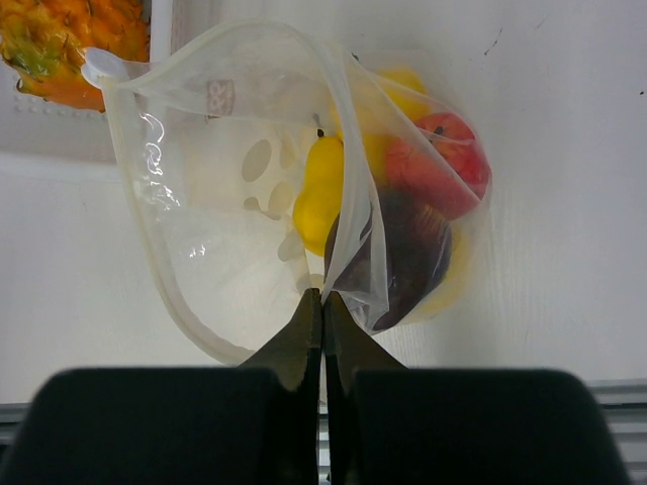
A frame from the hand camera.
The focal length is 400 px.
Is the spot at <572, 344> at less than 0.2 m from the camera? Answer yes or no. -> no
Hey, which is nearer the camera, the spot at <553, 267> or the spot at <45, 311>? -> the spot at <553, 267>
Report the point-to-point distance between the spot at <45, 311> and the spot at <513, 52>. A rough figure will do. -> ~0.53 m
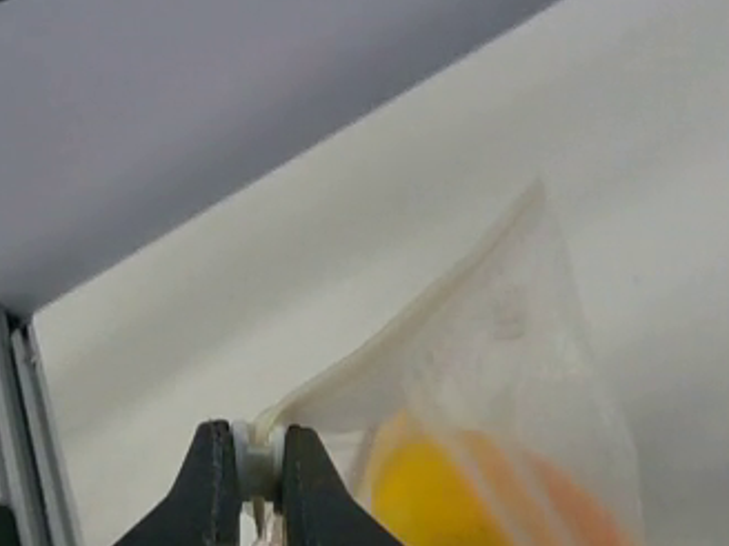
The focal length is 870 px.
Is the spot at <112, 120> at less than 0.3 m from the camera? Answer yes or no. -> no
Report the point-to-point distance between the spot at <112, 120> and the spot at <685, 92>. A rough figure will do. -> ~0.43 m
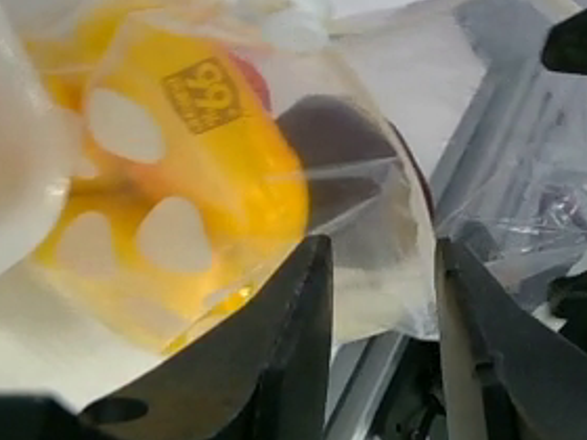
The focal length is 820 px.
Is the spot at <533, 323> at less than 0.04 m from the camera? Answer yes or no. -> no
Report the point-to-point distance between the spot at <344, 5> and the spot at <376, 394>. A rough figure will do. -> ~0.27 m
